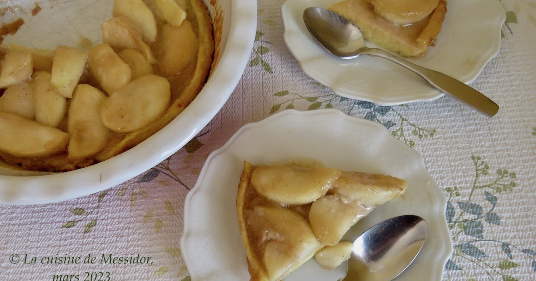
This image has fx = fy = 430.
Question: Is the cooked apple chunk at (293, 183) or the metal spoon at (354, 47) the nearer one?
Answer: I'd say the cooked apple chunk.

Question: Is the spot at (139, 132) or the spoon handle at (444, 83) the nearer one?
Answer: I'd say the spot at (139, 132).

Question: Is the spot at (475, 143) or the spot at (332, 195) the nearer one?
Answer: I'd say the spot at (332, 195).

Question: Work out how far the cooked apple chunk at (293, 183) is from the spot at (332, 195).
Answer: ~1.1 inches

Question: How far does the spot at (164, 194) lie from the point of view of this shot?
Answer: Its depth is about 12.2 inches.

